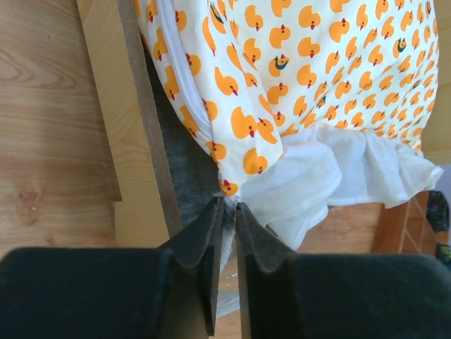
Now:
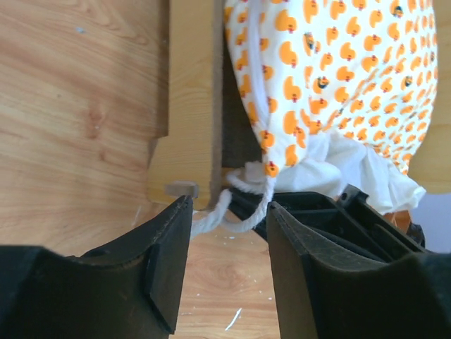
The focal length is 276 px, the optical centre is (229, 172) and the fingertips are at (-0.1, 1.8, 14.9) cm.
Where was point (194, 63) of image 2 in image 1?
[123, 114]
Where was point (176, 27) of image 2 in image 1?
[94, 62]
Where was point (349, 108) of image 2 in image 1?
[334, 94]
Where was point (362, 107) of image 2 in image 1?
[350, 89]
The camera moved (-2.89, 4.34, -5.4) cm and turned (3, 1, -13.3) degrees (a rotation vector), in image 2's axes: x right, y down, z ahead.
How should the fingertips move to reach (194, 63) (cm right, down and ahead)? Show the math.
Same point in image 1: (123, 114)
Lens distortion: small
With the camera's turn undone = (123, 114) rotated by (-3, -1, 13.3) degrees = (133, 105)
Parallax in x = 133 − 194 = -61 px
Pixels from centre = 133 − 229 = -96 px
Depth = (focal length × move right − pixels from centre × move ahead) ÷ parallax = (276 × (-2.89) − (-96) × (-5.4)) ÷ (-61) = (-797.64 − 518.4) ÷ (-61) = -1316.04 ÷ (-61) = 21.6 cm
Right of the camera = (x − centre x) × depth ÷ focal length = (194 − 229) × 21.6 ÷ 276 = -2.7 cm
Down from the camera = (y − centre y) × depth ÷ focal length = (63 − 172) × 21.6 ÷ 276 = -8.5 cm
From the fingertips = (right, down, depth) − fingertips = (-2.7, -8.5, 21.6) − (-0.1, 1.8, 14.9) = (-2.6, -10.3, 6.7) cm
Would the fingertips close on that exact spot? no
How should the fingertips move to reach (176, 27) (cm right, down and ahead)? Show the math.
Same point in image 1: (94, 62)
Lens distortion: small
With the camera's turn undone = (94, 62) rotated by (-3, -1, 13.3) degrees = (118, 50)
Parallax in x = 118 − 176 = -58 px
Pixels from centre = 118 − 229 = -111 px
Depth = (focal length × move right − pixels from centre × move ahead) ÷ parallax = (276 × (-2.89) − (-111) × (-5.4)) ÷ (-58) = (-797.64 − 599.4) ÷ (-58) = -1397.04 ÷ (-58) = 24.1 cm
Right of the camera ≈ -4.7 cm
Down from the camera ≈ -12.8 cm
From the fingertips = (right, down, depth) − fingertips = (-4.7, -12.8, 24.1) − (-0.1, 1.8, 14.9) = (-4.6, -14.6, 9.2) cm
Would the fingertips close on that exact spot? no
